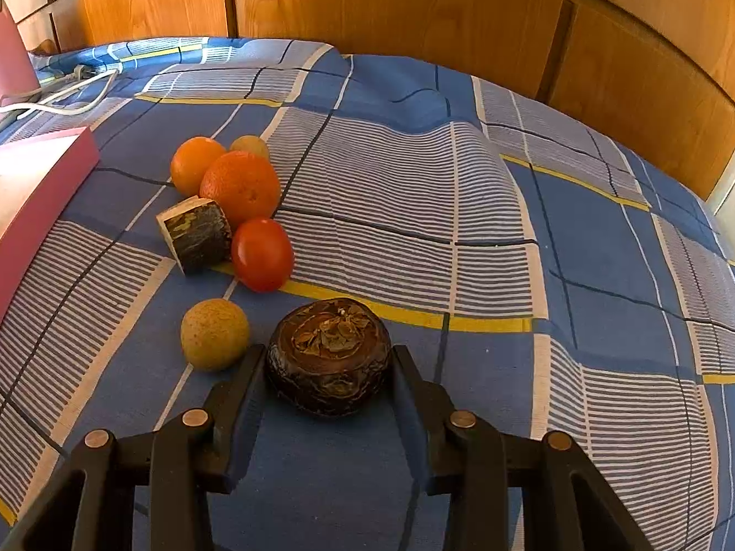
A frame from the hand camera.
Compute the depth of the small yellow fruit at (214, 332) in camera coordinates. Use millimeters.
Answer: It's 112 mm away.
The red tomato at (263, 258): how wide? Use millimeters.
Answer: About 25 mm.
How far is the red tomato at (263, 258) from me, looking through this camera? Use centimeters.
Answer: It's about 13 cm away.
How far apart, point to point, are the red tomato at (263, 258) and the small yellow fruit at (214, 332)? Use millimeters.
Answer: Close to 36 mm.
